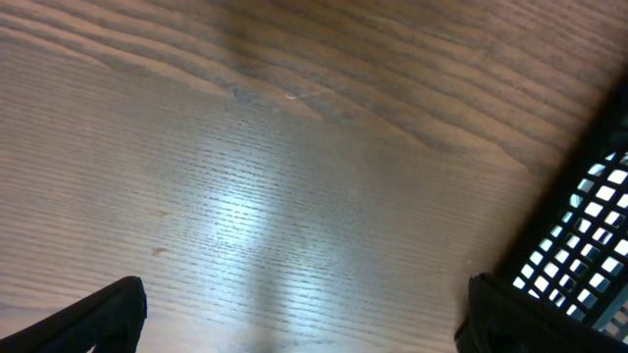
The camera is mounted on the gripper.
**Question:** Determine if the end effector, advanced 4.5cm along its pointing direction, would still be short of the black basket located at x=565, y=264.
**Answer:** yep

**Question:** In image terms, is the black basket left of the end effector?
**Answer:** nope

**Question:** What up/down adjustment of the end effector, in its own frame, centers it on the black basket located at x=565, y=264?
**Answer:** 7.4cm down

